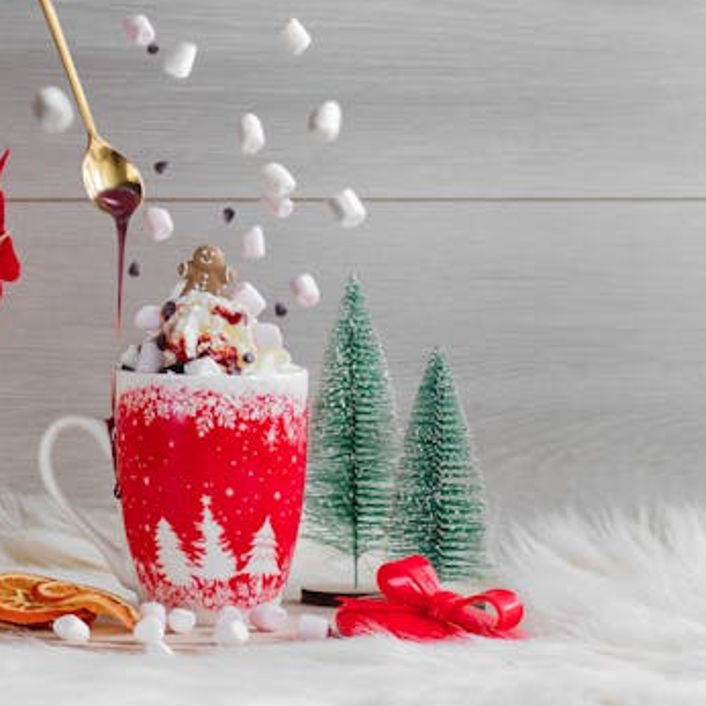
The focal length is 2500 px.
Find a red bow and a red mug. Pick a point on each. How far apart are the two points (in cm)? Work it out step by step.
Red bow: pixel (427, 607), depth ≈ 103.4 cm
Red mug: pixel (200, 484), depth ≈ 104.9 cm
Difference in the image plane ≈ 10.5 cm
Depth difference = 104.9 - 103.4 = 1.5 cm
Total distance = √(difference in the image plane² + depth difference²) = √(10.5² + 1.5²) = 10.6 cm
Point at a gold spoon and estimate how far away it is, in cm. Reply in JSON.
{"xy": [98, 156], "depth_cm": 115.2}
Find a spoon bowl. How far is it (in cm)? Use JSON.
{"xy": [111, 180], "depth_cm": 115.6}
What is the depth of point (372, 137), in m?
1.25
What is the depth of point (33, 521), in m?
1.23
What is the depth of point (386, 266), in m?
1.25
